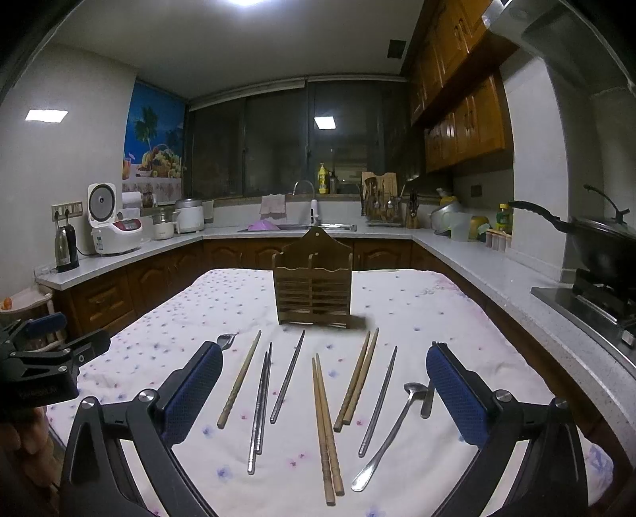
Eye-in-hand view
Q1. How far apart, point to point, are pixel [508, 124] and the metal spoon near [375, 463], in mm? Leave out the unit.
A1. 1170

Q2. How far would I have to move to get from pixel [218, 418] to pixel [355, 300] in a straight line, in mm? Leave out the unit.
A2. 422

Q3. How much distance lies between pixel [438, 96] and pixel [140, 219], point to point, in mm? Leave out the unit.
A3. 2231

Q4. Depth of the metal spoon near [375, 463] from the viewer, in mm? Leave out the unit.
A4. 181

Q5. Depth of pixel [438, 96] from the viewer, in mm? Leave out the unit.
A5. 1059

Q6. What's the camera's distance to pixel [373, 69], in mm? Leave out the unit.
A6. 1607

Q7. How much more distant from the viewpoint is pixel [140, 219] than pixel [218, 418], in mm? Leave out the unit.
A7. 1244

